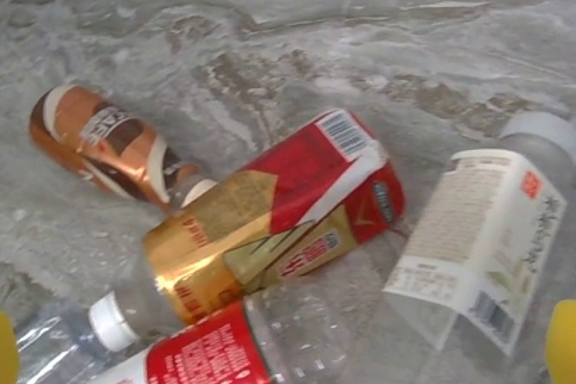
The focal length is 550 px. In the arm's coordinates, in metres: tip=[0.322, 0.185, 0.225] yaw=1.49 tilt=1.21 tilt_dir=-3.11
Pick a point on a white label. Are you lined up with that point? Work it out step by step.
White label: pixel (484, 236)
Spot straight below the gripper: below the picture
Offset right in the picture ≈ 0.051 m
Offset up in the picture ≈ 0.083 m
Picture right, in the arm's axes = (cos(yaw), sin(yaw)) = (cos(1.49), sin(1.49)) = (0.081, 0.997)
Picture up, in the arm's axes = (-sin(yaw), cos(yaw)) = (-0.997, 0.081)
Move = offset right * picture right + offset up * picture up = 0.051 * (0.081, 0.997) + 0.083 * (-0.997, 0.081) = (-0.079, 0.058) m
Target = tip + move = (0.322, 0.185) + (-0.079, 0.058) = (0.243, 0.243) m
Distance to move = sqrt((-0.079)^2 + 0.058^2) = 0.098 m
Lined up (within 0.02 m)? 0.098 >= 0.02, so no
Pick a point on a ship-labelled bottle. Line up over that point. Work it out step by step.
Ship-labelled bottle: pixel (100, 142)
Spot straight below the gripper: below the picture
Offset right in the picture ≈ -0.167 m
Offset up in the picture ≈ 0.206 m
Picture right, in the arm's axes = (cos(yaw), sin(yaw)) = (cos(1.49), sin(1.49)) = (0.081, 0.997)
Picture up, in the arm's axes = (-sin(yaw), cos(yaw)) = (-0.997, 0.081)
Move = offset right * picture right + offset up * picture up = -0.167 * (0.081, 0.997) + 0.206 * (-0.997, 0.081) = (-0.219, -0.150) m
Target = tip + move = (0.322, 0.185) + (-0.219, -0.150) = (0.103, 0.035) m
Distance to move = sqrt((-0.219)^2 + (-0.150)^2) = 0.265 m
Already lined up (within 0.02 m)? 0.265 >= 0.02, so no
